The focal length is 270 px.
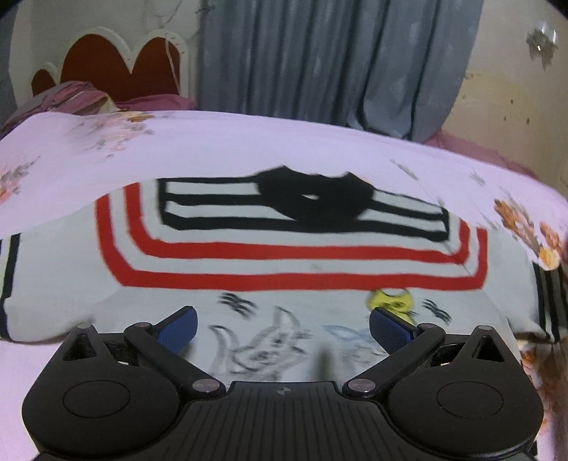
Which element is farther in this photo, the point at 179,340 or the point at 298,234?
the point at 298,234

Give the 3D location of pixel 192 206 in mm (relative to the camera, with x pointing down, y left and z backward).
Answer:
(-44, 106, -279)

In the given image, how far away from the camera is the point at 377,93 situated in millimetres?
1238

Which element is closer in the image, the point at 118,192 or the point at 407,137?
the point at 118,192

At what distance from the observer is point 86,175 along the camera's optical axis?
11.73 inches

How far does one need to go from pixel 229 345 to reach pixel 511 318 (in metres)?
0.32

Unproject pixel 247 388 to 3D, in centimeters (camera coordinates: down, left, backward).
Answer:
(3.7, 1.0, -6.0)

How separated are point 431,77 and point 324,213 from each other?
1.47 m

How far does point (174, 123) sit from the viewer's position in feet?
1.42

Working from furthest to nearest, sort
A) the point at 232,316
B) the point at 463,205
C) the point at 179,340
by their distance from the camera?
the point at 463,205 > the point at 232,316 > the point at 179,340

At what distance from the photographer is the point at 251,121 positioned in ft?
1.54

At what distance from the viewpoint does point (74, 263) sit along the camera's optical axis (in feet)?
0.65

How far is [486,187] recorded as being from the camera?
17.75 inches

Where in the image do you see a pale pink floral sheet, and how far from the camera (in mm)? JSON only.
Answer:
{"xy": [249, 142], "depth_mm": 401}

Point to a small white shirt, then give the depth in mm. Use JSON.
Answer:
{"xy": [291, 262], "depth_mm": 247}

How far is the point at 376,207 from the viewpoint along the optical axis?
0.32 meters

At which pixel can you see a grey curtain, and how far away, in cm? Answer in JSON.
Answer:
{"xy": [320, 53], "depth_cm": 113.9}

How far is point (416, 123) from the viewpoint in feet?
4.34

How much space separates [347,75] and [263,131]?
3.699ft

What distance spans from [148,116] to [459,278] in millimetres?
604
